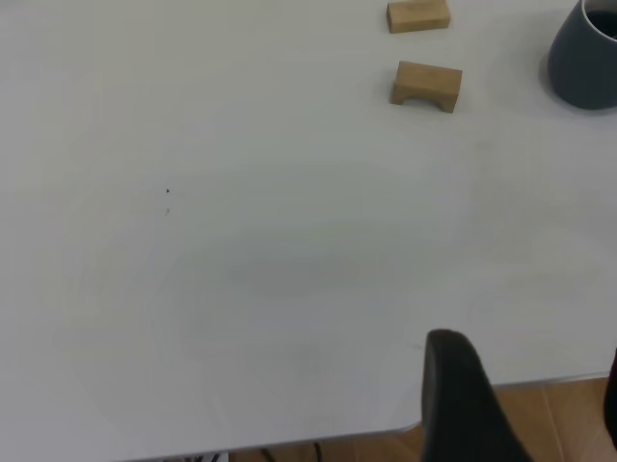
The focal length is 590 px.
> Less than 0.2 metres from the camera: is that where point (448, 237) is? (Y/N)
N
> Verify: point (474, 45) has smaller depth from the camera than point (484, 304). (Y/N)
N
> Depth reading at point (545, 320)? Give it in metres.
0.49 metres
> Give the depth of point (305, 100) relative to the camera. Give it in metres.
0.60 metres
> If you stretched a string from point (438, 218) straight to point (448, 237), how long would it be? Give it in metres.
0.02 metres
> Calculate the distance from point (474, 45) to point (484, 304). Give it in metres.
0.29 metres
